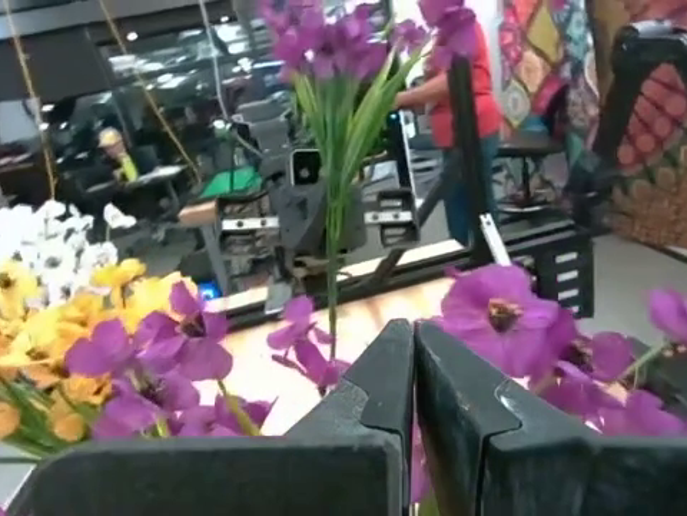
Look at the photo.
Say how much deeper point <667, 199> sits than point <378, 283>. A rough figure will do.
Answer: Approximately 59 inches.
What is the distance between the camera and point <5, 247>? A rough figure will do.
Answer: Approximately 16 inches.
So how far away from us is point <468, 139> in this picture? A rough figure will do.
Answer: Approximately 33 inches.
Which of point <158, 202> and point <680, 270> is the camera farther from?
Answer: Point <158, 202>.
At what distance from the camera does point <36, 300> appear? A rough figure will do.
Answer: Approximately 11 inches.
